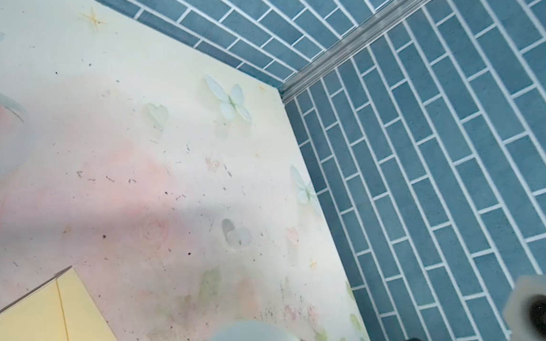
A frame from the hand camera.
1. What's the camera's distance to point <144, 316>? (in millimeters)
298 mm
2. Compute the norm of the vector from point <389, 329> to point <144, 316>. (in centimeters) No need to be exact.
56 cm
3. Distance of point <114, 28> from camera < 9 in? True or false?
False
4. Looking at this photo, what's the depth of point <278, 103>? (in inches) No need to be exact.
29 in
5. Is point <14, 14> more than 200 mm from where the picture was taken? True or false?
True
